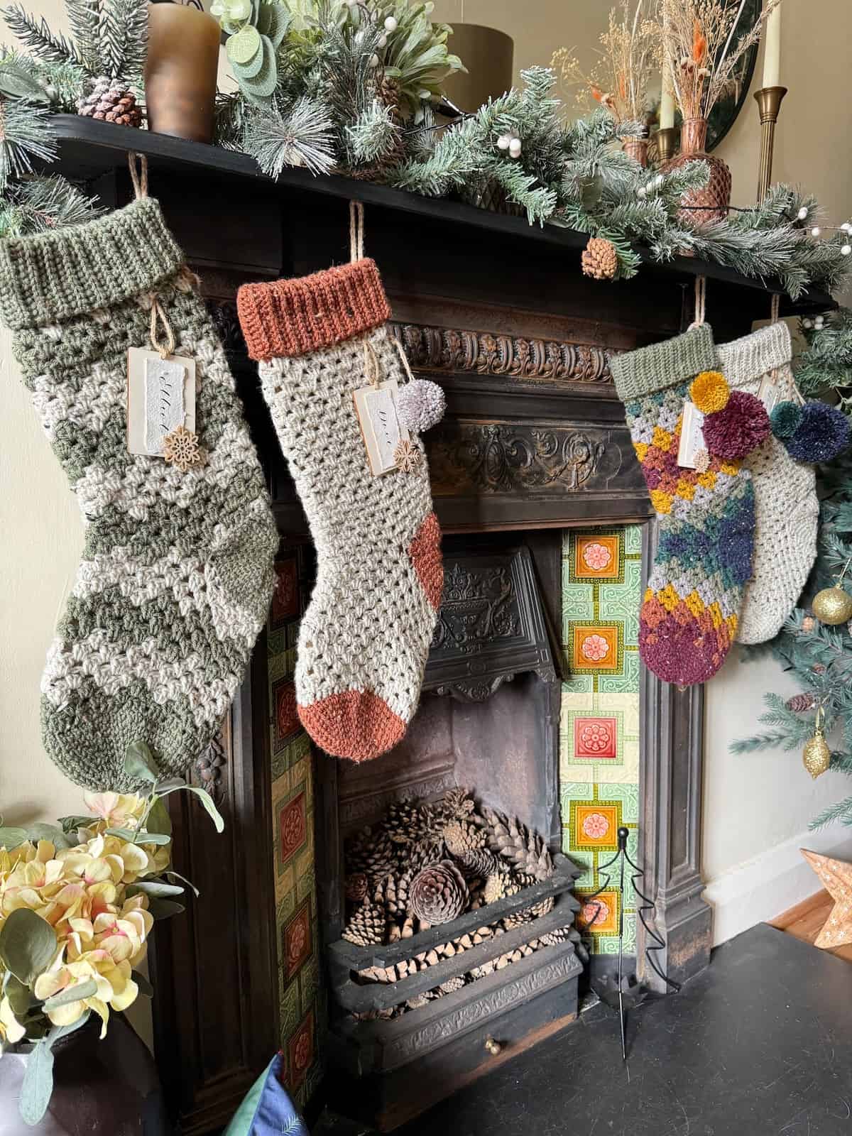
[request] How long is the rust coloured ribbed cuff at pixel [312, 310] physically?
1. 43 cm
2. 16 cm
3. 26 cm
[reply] 2. 16 cm
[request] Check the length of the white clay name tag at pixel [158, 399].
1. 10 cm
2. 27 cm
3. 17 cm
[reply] 1. 10 cm
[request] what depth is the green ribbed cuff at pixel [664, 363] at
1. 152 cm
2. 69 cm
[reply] 1. 152 cm
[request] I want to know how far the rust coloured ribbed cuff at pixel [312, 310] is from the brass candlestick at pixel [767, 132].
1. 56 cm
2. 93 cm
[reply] 2. 93 cm
